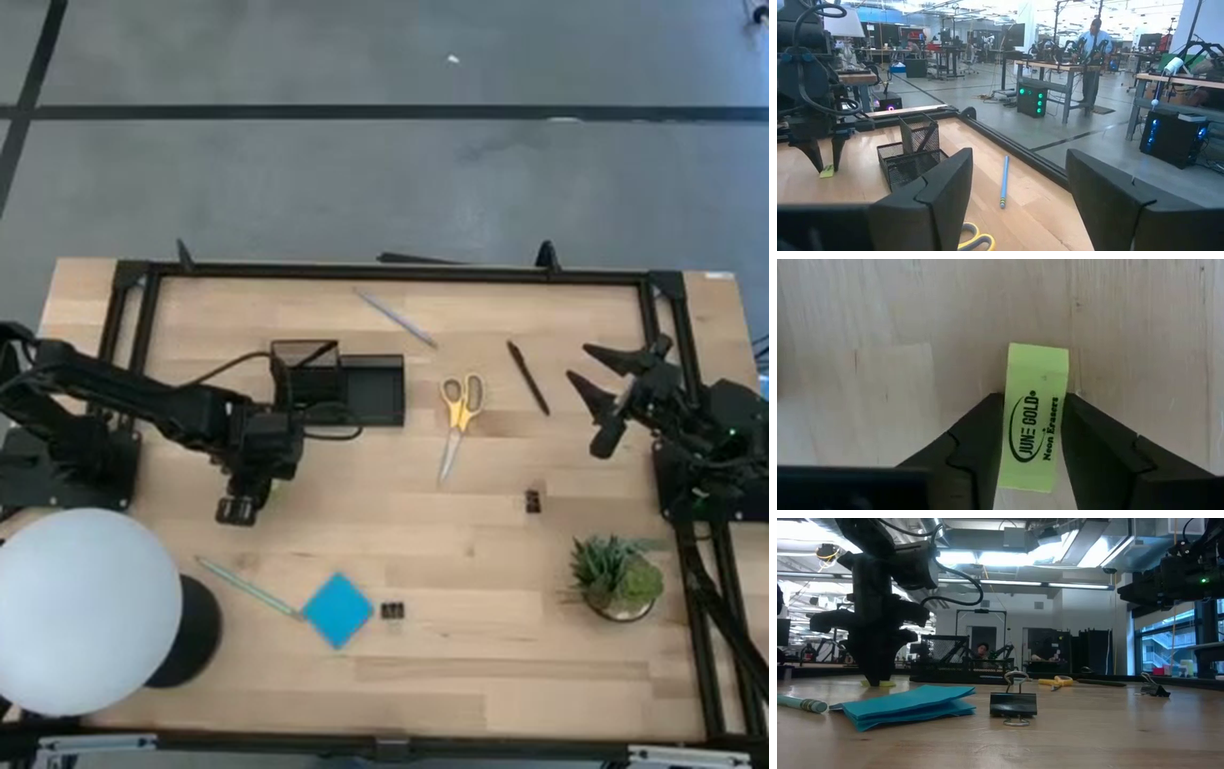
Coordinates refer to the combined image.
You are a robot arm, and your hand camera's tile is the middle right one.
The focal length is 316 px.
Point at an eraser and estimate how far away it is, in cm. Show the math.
Location: (1037, 418)
Edges: (1025, 489), (1040, 345)
Apparent size = √((1040 − 1025)² + (489 − 345)²) = 145 px
Actual size ≈ 4.7 cm
Distance from the camera = focal length × actual size ÷ apparent size = 316 × 4.7 ÷ 145 = 10.2 cm
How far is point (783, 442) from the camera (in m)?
0.107
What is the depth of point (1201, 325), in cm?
9.8
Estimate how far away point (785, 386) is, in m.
0.104
